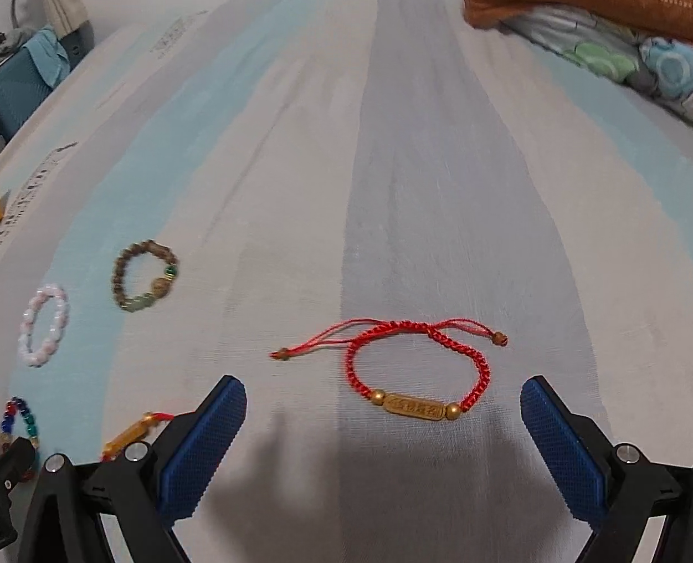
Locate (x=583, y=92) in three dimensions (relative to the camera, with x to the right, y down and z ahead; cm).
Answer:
(33.4, -28.2, 35.3)

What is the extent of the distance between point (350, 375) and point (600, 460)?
0.404ft

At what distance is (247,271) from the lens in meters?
0.207

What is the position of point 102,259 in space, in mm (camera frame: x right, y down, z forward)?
(-204, -19, 231)

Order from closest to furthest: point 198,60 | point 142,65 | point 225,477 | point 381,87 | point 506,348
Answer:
point 225,477 → point 506,348 → point 381,87 → point 198,60 → point 142,65

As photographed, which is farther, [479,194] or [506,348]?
[479,194]

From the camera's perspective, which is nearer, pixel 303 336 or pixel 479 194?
pixel 303 336

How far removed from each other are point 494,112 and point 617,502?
0.361 meters

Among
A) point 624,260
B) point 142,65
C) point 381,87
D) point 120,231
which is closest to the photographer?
point 624,260

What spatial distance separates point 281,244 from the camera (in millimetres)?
217

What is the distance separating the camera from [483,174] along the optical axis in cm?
24.4

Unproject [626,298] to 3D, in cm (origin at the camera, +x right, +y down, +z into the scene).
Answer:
(18.6, 1.1, 17.2)

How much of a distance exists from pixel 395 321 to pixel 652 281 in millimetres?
198

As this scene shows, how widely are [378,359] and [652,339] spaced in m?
0.182

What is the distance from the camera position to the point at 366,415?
15.5 centimetres

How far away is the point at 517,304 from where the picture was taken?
180mm

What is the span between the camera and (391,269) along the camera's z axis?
0.199 meters

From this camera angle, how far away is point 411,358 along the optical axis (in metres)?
0.169

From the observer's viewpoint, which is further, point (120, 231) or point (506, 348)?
point (120, 231)

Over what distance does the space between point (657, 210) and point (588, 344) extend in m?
0.187

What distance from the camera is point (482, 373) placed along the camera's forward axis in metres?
0.158

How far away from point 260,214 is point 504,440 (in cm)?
20.9

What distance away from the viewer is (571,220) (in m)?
0.212
